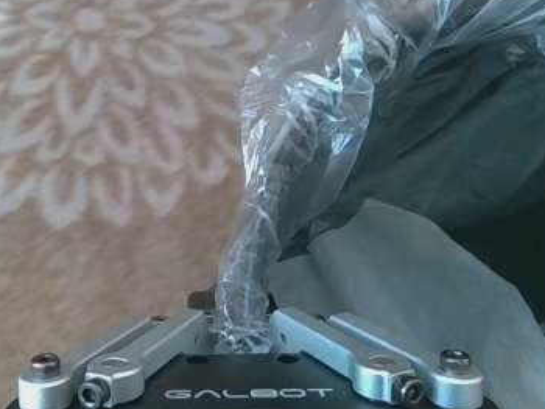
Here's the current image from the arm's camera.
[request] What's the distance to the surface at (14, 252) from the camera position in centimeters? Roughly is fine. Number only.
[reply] 47
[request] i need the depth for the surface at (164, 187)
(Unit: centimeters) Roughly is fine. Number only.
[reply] 53
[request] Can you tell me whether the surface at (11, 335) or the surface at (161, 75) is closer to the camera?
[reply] surface at (11, 335)
